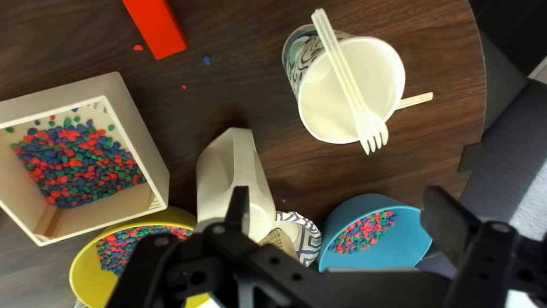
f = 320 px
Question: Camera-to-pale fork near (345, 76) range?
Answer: The camera is separated from the pale fork near (345, 76) by 24.3cm.

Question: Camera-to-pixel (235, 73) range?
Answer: The camera is separated from pixel (235, 73) by 34.8cm.

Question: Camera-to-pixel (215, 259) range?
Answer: The camera is separated from pixel (215, 259) by 11.0cm.

